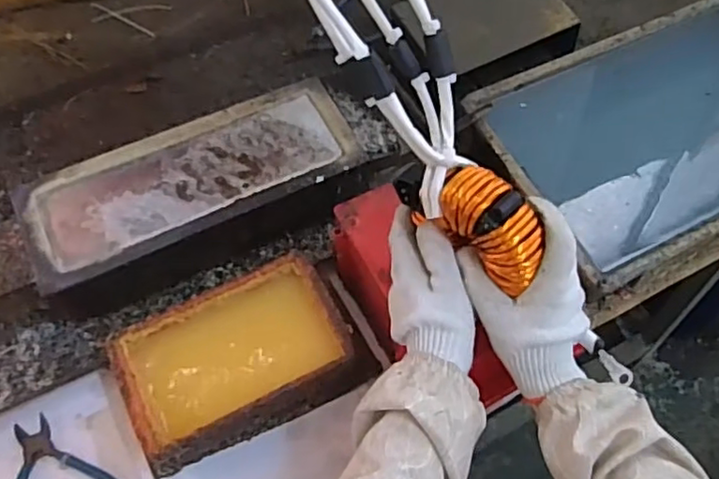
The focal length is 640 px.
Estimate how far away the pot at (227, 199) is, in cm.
70.4
